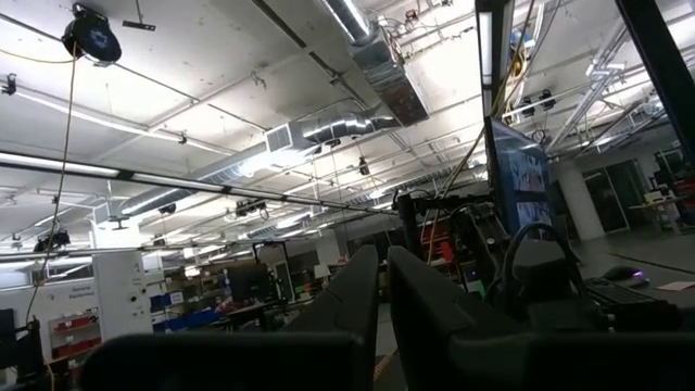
From where the picture was taken, the surface at column 522, row 63 is about 342 centimetres away.
The surface at column 675, row 216 is at a depth of 419 centimetres.
Along the camera's viewing axis, the surface at column 228, row 22 is 221 centimetres out.
The segment joining the surface at column 5, row 203 and the surface at column 228, row 22 has a length of 335 centimetres.
The surface at column 386, row 156 sits 508 centimetres from the camera.
Checking the surface at column 164, row 95 against the surface at column 5, row 203, the farther from the camera turns out to be the surface at column 5, row 203.
From the lens, the surface at column 123, row 299 is about 424 centimetres away.
